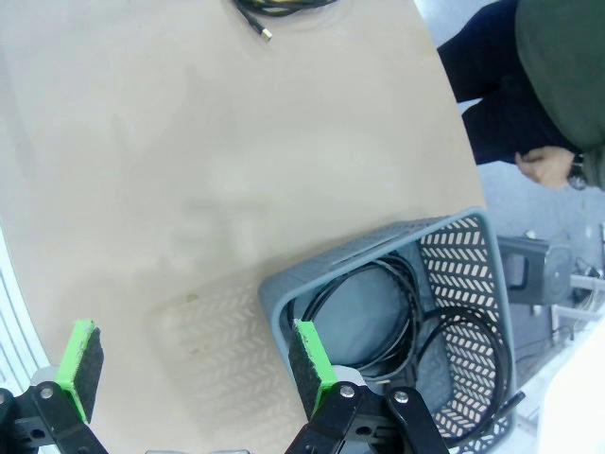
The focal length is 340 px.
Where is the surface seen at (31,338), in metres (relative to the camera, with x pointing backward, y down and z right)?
(-0.292, 0.120, -0.312)

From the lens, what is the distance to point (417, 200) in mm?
386

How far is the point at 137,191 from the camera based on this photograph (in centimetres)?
32.4

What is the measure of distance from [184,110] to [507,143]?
1.871 ft

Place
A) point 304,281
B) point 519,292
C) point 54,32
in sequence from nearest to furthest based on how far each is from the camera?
point 304,281, point 54,32, point 519,292

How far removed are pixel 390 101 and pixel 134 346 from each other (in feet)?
1.321

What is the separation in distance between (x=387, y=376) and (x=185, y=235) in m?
0.284

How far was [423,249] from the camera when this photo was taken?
0.390m

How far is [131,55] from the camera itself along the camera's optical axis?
31.6 centimetres

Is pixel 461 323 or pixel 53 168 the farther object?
pixel 461 323

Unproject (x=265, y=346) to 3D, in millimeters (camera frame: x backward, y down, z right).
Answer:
(-355, 122, -41)

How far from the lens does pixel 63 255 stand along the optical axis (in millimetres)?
308

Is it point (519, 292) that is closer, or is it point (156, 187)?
point (156, 187)

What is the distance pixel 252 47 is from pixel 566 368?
82.1 cm

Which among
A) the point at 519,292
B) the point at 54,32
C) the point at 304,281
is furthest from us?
the point at 519,292

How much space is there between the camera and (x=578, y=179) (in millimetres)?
426

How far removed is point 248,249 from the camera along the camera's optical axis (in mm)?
349

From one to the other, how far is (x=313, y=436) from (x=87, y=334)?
3.44 inches

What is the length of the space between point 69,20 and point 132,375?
0.436 metres

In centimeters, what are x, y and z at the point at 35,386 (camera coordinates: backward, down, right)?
(-7.3, 4.6, -8.1)

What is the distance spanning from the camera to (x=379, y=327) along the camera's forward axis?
39.1 cm

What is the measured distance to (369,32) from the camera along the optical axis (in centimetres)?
37.0
